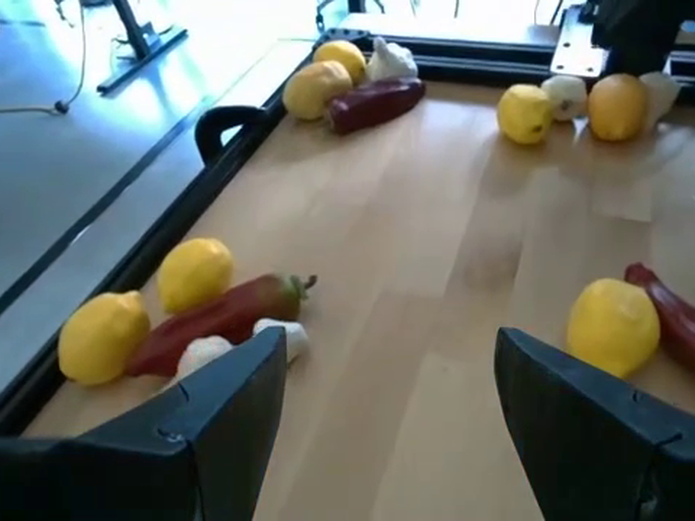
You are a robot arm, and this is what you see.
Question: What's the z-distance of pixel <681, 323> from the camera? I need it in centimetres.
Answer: About 28.4 centimetres.

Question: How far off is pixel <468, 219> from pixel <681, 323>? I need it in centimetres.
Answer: I'd say 17.3 centimetres.

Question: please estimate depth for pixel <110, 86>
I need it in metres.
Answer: Pixel <110, 86> sits about 2.553 metres away.

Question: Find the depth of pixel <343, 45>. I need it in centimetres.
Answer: Looks like 54.2 centimetres.

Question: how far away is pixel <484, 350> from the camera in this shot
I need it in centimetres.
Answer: Maybe 31.8 centimetres.

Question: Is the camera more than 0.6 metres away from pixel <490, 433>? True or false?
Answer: false

